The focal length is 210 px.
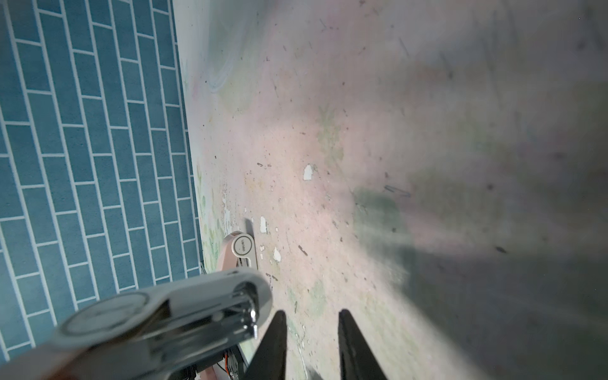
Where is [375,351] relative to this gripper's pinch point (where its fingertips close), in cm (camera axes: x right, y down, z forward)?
(3.7, 2.7, 2.3)

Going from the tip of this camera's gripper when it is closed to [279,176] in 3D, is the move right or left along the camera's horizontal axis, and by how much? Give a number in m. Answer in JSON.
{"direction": "left", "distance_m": 0.024}

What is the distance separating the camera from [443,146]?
7.8 cm

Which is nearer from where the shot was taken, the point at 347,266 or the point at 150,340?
the point at 150,340

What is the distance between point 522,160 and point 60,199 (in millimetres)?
783

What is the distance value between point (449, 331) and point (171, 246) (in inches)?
29.21

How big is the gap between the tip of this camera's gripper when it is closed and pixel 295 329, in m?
0.118

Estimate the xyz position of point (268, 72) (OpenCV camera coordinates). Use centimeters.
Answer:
(-3.4, -9.8, 17.7)

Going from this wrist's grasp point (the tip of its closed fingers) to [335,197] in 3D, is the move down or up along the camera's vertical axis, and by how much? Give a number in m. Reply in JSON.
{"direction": "up", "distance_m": 0.051}

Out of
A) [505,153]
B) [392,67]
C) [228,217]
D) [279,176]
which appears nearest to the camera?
[505,153]

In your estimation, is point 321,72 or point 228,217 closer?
point 321,72

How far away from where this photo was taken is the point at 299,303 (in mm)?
181

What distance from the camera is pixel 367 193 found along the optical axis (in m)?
0.109

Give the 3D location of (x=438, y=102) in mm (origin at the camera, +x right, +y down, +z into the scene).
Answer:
(47, -32, 77)

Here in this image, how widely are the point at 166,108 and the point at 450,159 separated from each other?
725 millimetres

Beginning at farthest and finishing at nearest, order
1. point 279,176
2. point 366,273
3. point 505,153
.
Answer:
point 279,176 → point 366,273 → point 505,153

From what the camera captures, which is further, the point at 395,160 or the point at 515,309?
the point at 395,160

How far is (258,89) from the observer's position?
0.638ft

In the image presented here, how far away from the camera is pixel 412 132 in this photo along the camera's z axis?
8.6 cm

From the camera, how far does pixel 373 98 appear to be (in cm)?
9.9

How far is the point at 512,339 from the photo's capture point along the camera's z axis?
0.223 feet

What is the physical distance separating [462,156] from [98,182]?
745 millimetres

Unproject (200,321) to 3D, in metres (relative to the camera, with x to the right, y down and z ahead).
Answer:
(-0.049, 0.052, 0.096)

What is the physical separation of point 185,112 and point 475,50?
72.1cm

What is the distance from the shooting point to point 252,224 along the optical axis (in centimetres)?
25.2

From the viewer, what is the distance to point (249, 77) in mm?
209
